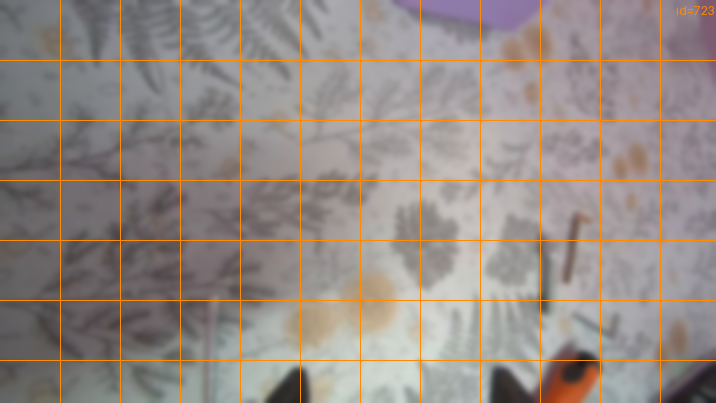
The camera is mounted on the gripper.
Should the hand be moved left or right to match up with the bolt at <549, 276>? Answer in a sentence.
To bring the tool in line with the bolt at <549, 276>, nudge it right.
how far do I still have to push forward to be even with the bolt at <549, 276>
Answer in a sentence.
The forward offset of the bolt at <549, 276> from the gripper's fingertips along the gripper's axis is 15.0 cm.
